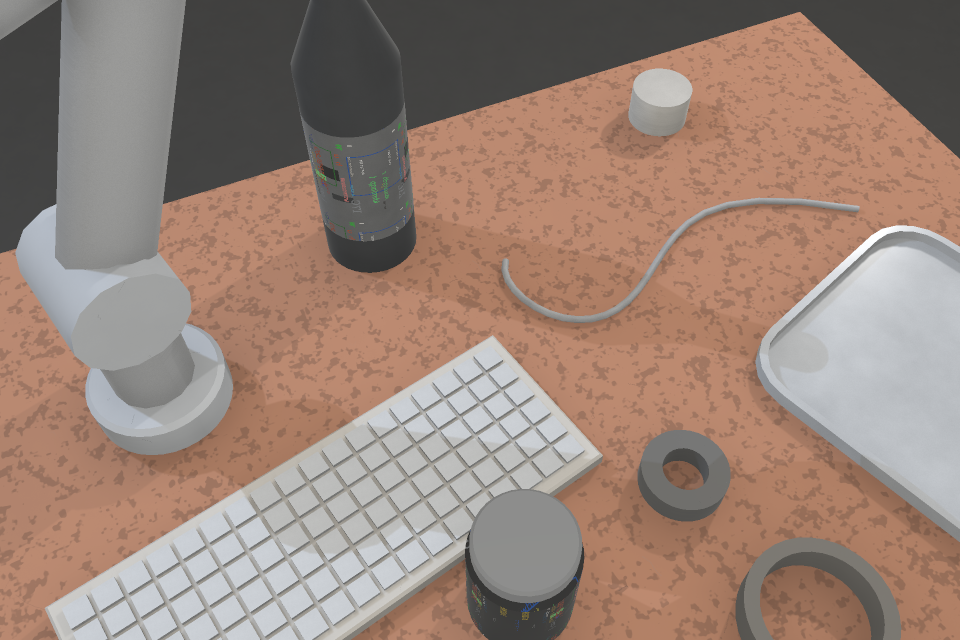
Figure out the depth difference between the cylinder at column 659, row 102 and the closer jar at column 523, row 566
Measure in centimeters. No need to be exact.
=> Looks like 32 cm.
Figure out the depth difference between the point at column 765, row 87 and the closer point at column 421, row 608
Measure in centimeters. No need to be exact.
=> Looks like 30 cm.
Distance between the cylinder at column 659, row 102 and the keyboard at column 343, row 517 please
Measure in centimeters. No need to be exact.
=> About 47 cm apart.
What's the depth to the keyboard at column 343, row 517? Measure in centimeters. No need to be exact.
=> The keyboard at column 343, row 517 sits about 61 cm away.
